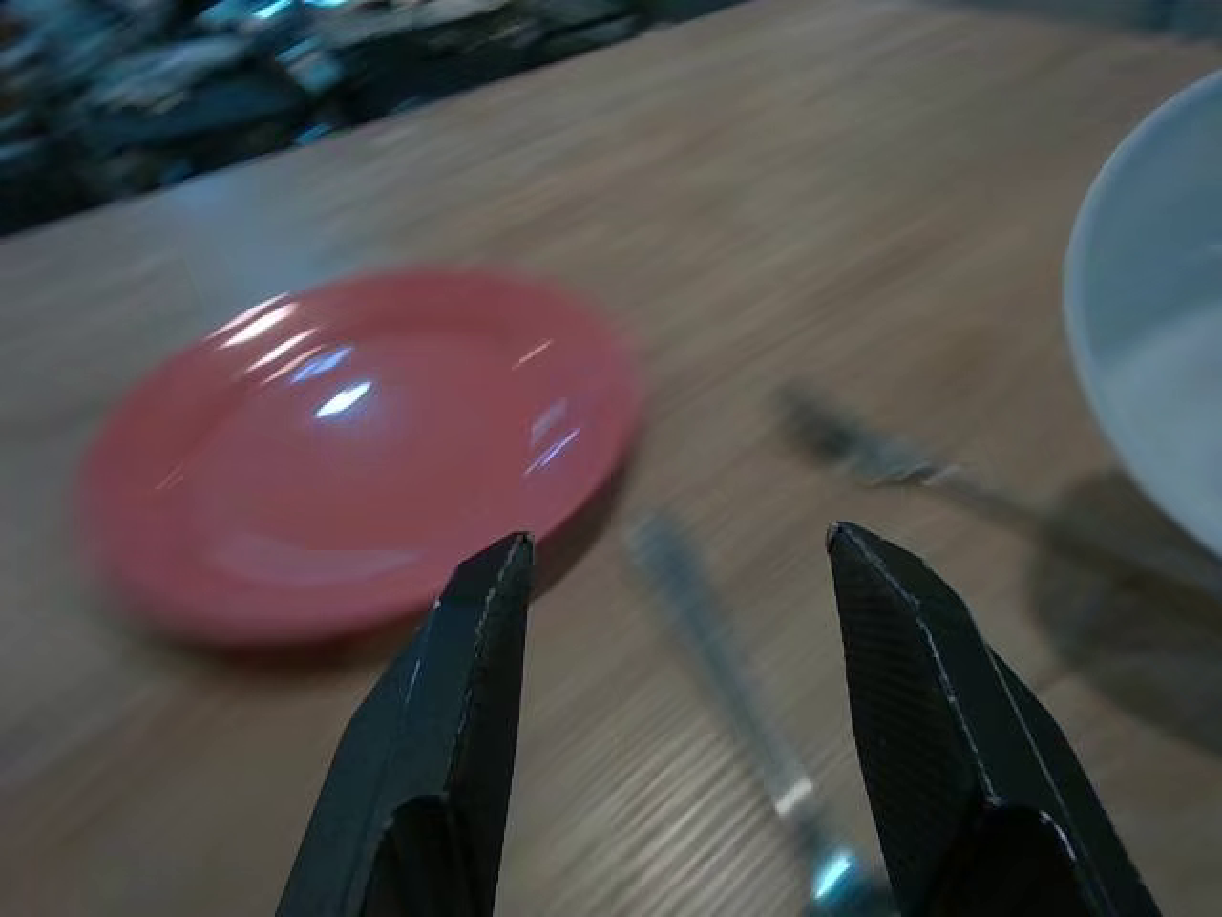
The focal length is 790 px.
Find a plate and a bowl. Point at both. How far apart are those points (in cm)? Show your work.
Plate: pixel (291, 488), depth ≈ 28.8 cm
Bowl: pixel (1142, 258), depth ≈ 20.4 cm
Offset in the image plane ≈ 26.3 cm
Depth offset = 28.8 − 20.4 = 8.4 cm
Total distance = √(offset in the image plane² + depth offset²) = √(26.3² + 8.4²) = 27.6 cm
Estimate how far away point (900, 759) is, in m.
0.083
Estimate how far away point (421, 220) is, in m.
0.463
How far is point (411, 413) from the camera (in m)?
0.311
